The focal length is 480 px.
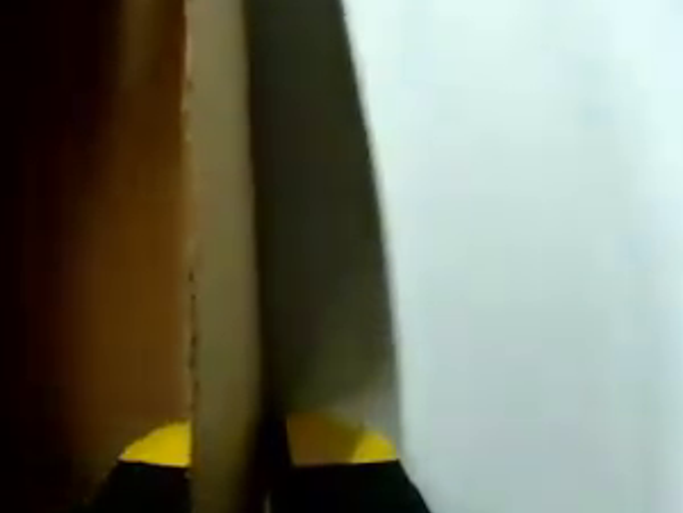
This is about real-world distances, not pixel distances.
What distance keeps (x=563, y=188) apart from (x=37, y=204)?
0.572 ft

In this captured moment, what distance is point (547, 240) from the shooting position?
0.464 ft

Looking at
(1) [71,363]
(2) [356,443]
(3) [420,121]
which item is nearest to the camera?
(2) [356,443]

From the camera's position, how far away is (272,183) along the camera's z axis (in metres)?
0.144

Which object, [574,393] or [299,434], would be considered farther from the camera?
[574,393]

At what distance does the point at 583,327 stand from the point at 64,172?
0.575 feet

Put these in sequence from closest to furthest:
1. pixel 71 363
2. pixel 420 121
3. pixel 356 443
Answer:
pixel 356 443
pixel 71 363
pixel 420 121

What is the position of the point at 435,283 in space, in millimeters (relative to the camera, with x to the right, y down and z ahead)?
(28, 8, 139)

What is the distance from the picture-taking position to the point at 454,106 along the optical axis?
149mm

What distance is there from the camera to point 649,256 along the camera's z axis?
0.460 ft

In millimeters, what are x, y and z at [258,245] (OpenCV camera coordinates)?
(-24, -3, 140)

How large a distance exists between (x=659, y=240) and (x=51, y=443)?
210mm

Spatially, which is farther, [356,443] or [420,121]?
[420,121]

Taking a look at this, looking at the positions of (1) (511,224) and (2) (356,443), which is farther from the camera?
(1) (511,224)

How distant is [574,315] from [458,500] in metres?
0.064

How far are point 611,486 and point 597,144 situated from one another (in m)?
0.113

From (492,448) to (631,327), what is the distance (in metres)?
0.059

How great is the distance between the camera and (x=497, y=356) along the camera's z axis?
13.5 cm

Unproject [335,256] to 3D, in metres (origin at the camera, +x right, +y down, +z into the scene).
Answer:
(-0.002, 0.000, 0.141)

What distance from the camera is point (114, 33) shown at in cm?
14.5

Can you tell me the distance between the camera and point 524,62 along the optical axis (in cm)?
15.3

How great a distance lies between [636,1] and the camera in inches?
6.27

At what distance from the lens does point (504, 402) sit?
0.133m
